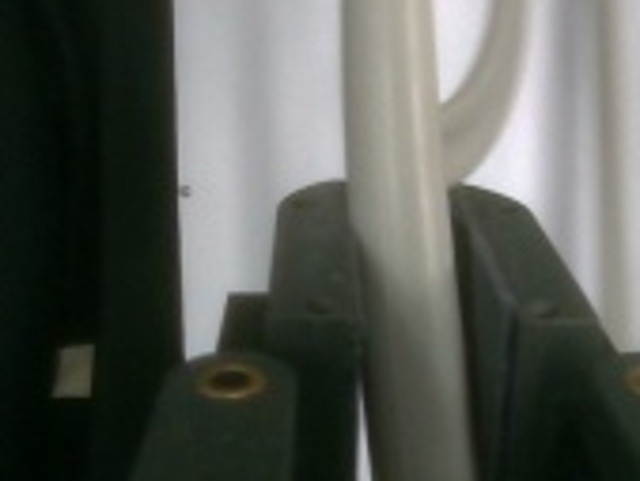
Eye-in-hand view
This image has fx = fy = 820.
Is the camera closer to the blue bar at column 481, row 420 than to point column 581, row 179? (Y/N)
This image doesn't seem to have a blue bar in it.
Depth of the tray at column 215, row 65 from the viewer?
No tray in view, so I can't say.
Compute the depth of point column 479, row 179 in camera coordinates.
about 200 mm
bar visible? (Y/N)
Y
